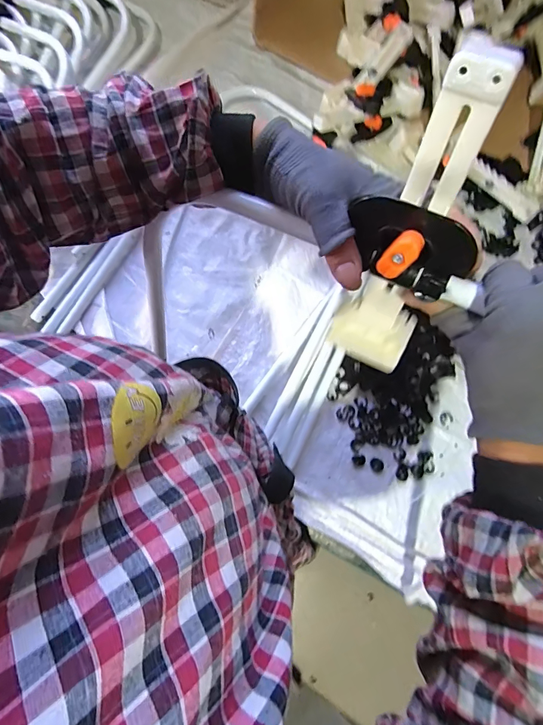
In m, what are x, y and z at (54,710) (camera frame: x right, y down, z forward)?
(-0.060, 0.096, 0.109)

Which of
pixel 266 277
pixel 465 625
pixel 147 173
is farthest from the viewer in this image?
pixel 266 277

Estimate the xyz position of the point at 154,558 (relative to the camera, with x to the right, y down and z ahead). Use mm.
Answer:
(-46, 78, 157)

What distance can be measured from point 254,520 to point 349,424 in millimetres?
431

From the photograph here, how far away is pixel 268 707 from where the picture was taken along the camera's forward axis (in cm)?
16.7

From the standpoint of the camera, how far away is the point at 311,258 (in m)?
0.684

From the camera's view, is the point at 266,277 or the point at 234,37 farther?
the point at 234,37

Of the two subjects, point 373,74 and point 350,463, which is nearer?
point 350,463

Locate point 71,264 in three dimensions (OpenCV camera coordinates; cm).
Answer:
(-32.9, -16.1, 65.2)

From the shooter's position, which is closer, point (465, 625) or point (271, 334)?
point (465, 625)

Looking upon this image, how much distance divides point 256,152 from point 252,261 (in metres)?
0.423

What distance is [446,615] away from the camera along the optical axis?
0.227 m

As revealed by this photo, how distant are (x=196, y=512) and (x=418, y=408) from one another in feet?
1.720

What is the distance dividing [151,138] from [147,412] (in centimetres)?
18.3

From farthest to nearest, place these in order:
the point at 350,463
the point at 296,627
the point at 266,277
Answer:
the point at 296,627
the point at 266,277
the point at 350,463

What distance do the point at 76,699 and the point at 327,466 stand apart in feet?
1.682

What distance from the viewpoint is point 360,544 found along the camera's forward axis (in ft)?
1.886

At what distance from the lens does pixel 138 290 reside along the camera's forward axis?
2.151 feet

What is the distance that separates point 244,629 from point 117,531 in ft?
0.255

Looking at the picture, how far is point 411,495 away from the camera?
1.976ft

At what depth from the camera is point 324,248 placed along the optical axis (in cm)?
24.5

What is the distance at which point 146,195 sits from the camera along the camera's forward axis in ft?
0.905

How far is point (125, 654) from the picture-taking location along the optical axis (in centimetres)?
12.9
